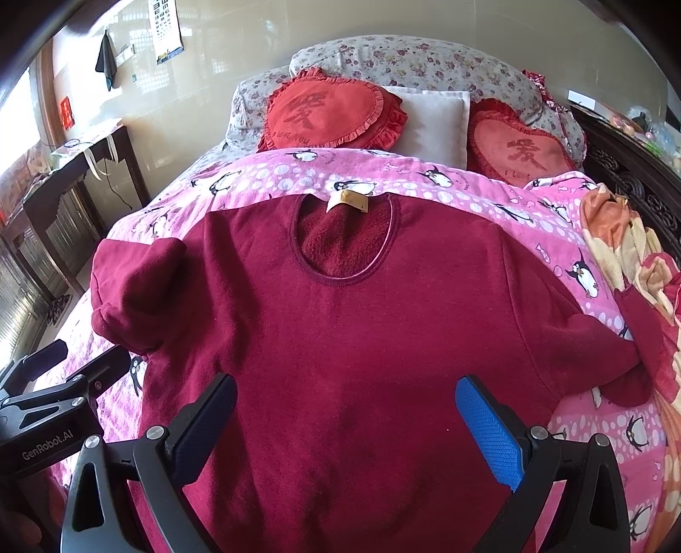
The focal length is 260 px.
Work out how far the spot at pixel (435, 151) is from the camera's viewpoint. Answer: Around 22.4 in
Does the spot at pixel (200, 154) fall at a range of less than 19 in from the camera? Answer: No
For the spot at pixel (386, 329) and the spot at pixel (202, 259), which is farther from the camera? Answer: The spot at pixel (202, 259)
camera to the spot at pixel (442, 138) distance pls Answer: Around 22.2 in
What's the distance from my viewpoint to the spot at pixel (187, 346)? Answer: Around 8.6 in
